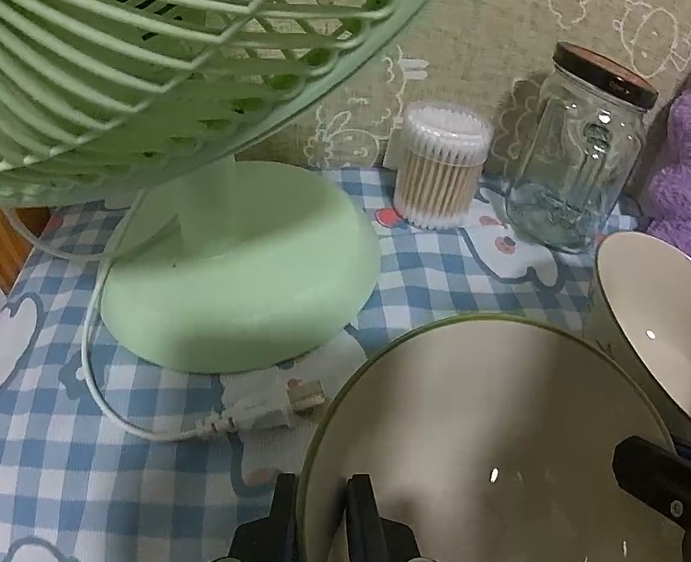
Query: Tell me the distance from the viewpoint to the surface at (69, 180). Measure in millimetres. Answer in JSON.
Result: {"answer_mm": 107}
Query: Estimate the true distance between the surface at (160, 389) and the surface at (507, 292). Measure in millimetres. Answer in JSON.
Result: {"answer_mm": 205}
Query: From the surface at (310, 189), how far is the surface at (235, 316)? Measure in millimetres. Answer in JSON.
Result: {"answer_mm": 111}
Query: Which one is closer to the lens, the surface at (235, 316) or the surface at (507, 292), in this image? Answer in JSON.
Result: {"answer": "surface at (235, 316)"}
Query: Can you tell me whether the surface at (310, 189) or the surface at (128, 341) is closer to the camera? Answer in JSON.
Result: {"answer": "surface at (128, 341)"}
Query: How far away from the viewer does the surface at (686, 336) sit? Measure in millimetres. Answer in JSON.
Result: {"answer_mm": 193}
